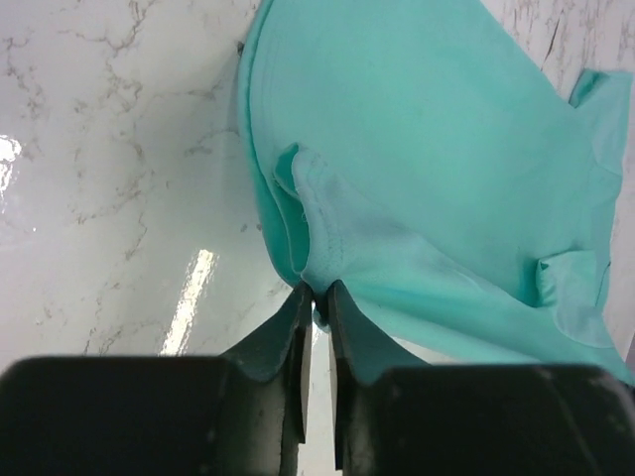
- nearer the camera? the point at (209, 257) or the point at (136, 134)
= point at (136, 134)
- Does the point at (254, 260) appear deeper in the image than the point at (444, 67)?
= no
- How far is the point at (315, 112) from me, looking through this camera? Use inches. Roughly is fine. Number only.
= 11
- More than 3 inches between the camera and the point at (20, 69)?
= yes
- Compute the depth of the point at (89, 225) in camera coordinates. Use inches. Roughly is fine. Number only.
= 8
